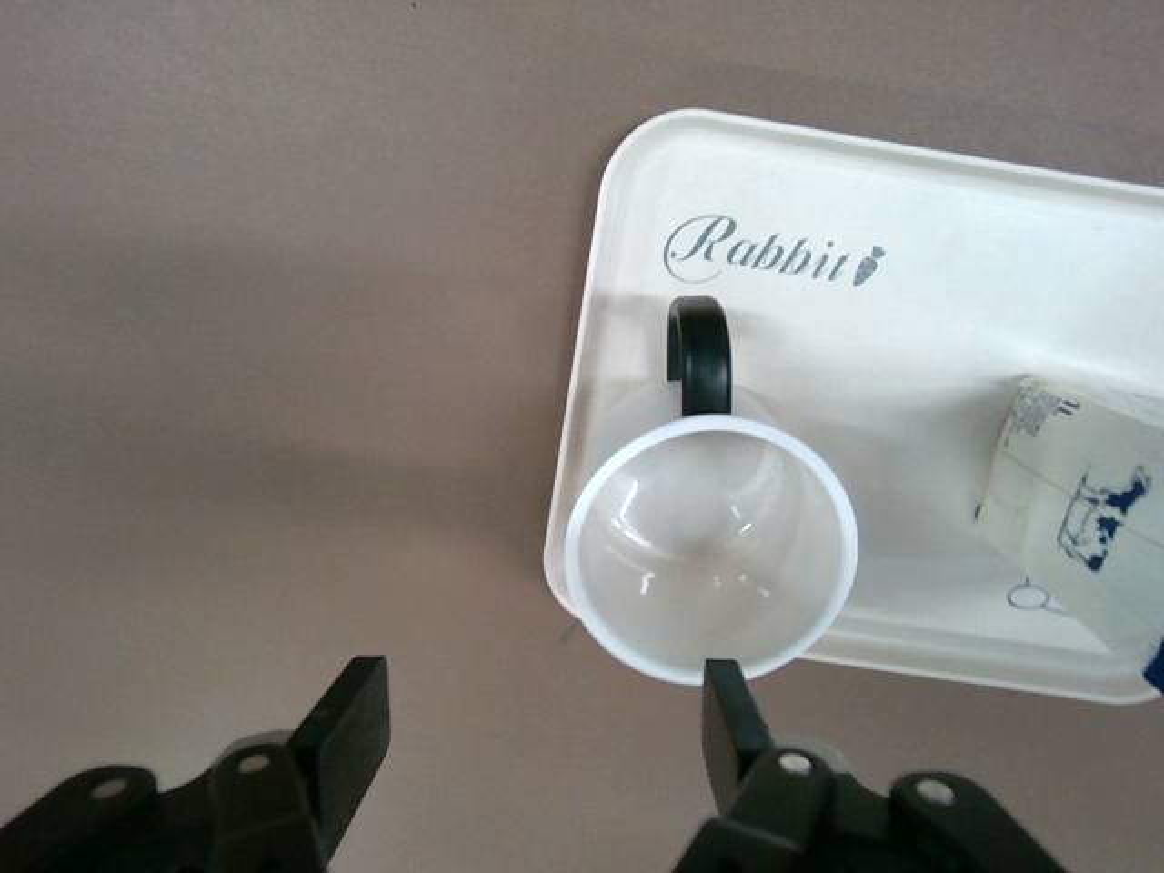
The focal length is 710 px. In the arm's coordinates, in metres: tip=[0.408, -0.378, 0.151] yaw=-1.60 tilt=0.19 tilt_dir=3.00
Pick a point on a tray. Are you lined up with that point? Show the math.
Tray: at (895, 282)
Where the gripper would land: (560, 577)
Offset right in the image ~ 0.133 m
Offset up in the image ~ 0.088 m
Image right, in the arm's axes = (cos(yaw), sin(yaw)) = (cos(-1.60), sin(-1.60)) = (-0.029, -1.000)
Image up, in the arm's axes = (-sin(yaw), cos(yaw)) = (1.000, -0.029)
Move = offset right * image right + offset up * image up = 0.133 * (-0.029, -1.000) + 0.088 * (1.000, -0.029) = (0.084, -0.136) m
New position = tip + move = (0.408, -0.378) + (0.084, -0.136) = (0.492, -0.514) m
Length of the move = sqrt(0.084**2 + (-0.136)**2) = 0.160 m
Lined up (within 0.02 m)? 0.160 >= 0.02, so no
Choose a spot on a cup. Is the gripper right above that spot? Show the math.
Cup: at (713, 528)
Where the gripper would land: (560, 577)
Offset right in the image ~ 0.064 m
Offset up in the image ~ -0.018 m (measured parallel to the ground, though from here the point appears above the landing spot)
Image right, in the arm's axes = (cos(yaw), sin(yaw)) = (cos(-1.60), sin(-1.60)) = (-0.029, -1.000)
Image up, in the arm's axes = (-sin(yaw), cos(yaw)) = (1.000, -0.029)
Move = offset right * image right + offset up * image up = 0.064 * (-0.029, -1.000) + (-0.018) * (1.000, -0.029) = (-0.020, -0.063) m
New position = tip + move = (0.408, -0.378) + (-0.020, -0.063) = (0.388, -0.441) m
Length of the move = sqrt((-0.020)**2 + (-0.063)**2) = 0.066 m
Lined up (within 0.02 m)? 0.066 >= 0.02, so no
